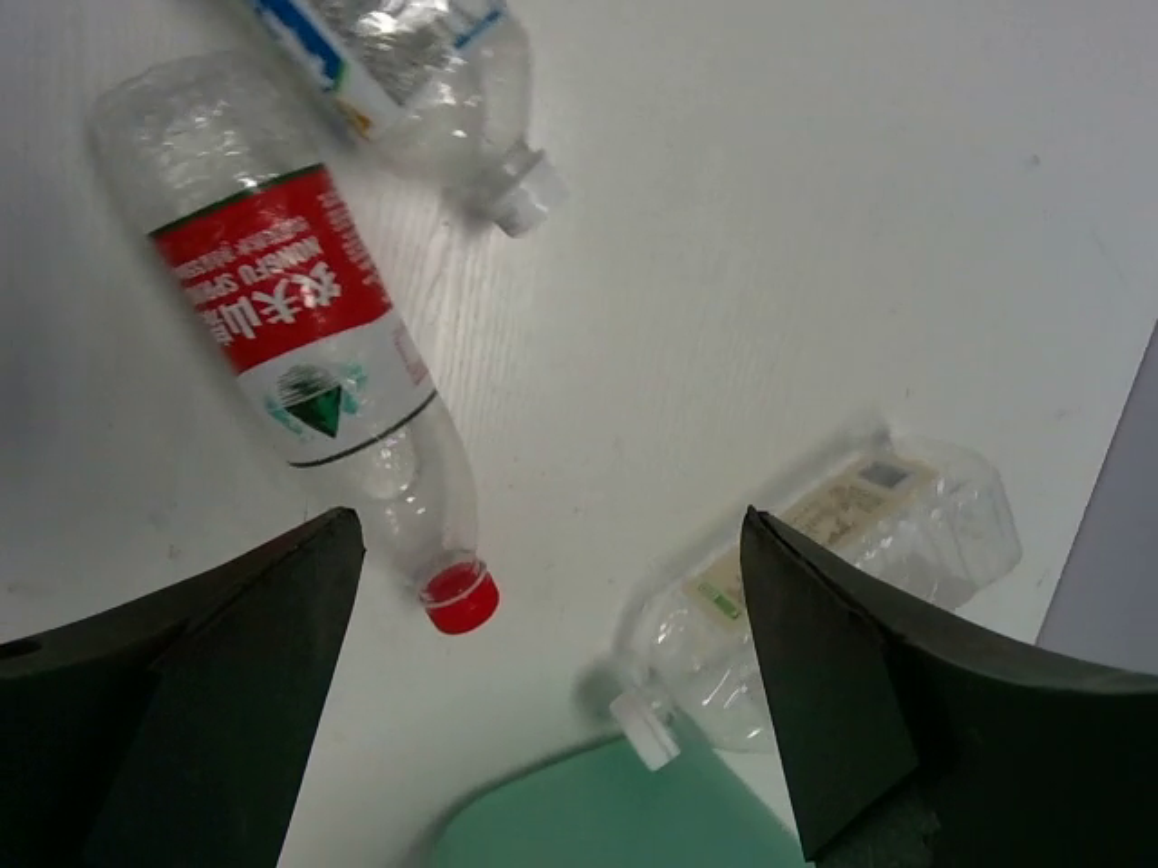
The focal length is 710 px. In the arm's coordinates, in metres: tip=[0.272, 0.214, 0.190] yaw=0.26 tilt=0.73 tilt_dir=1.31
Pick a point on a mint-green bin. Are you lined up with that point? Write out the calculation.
Mint-green bin: pixel (592, 809)
Spot straight below the gripper: (425, 405)
Gap right in the picture ~ 0.074 m
Gap up in the picture ~ -0.214 m
Picture right, in the arm's axes = (cos(yaw), sin(yaw)) = (cos(0.26), sin(0.26)) = (0.966, 0.257)
Picture up, in the arm's axes = (-sin(yaw), cos(yaw)) = (-0.257, 0.966)
Move = gap right * picture right + gap up * picture up = 0.074 * (0.966, 0.257) + (-0.214) * (-0.257, 0.966) = (0.126, -0.188) m
Goal = tip + move = (0.272, 0.214) + (0.126, -0.188) = (0.398, 0.026) m
Distance to move = sqrt(0.126**2 + (-0.188)**2) = 0.226 m
Lined up (within 0.02 m)? 0.226 >= 0.02, so no
